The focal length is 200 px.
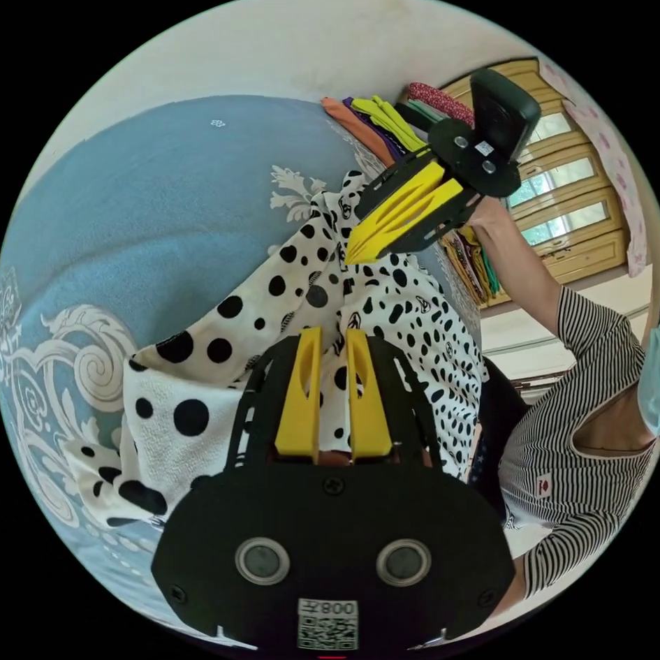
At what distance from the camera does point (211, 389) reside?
0.381 feet

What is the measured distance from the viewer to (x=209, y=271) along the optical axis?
151mm

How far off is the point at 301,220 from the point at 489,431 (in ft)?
2.877

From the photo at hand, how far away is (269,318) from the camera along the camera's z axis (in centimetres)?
17.6

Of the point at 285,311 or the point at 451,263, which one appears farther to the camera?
the point at 451,263

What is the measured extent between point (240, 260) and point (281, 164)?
7.64 inches

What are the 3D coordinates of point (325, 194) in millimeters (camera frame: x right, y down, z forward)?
(-8, -193, 242)

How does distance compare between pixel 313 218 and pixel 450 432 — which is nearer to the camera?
pixel 313 218

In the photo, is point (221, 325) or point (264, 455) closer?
point (264, 455)

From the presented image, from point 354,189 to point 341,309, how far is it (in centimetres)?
21.4

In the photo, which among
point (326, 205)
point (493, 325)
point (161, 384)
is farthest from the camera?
point (493, 325)

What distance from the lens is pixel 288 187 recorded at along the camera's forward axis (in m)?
0.228

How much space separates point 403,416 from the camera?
7.0 cm

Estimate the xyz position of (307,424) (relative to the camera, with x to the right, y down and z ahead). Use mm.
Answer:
(-9, 35, 68)

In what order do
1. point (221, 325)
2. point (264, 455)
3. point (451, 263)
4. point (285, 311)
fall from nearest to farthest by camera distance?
point (264, 455) → point (221, 325) → point (285, 311) → point (451, 263)

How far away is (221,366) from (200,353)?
0.064 ft

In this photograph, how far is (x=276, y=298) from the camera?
0.603ft

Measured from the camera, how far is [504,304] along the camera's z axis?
1591 millimetres

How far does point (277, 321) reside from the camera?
7.13 inches

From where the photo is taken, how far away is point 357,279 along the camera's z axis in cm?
25.4

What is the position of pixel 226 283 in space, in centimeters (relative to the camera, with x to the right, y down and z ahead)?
(-9.3, -4.2, 15.9)

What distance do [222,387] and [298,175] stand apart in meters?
0.304
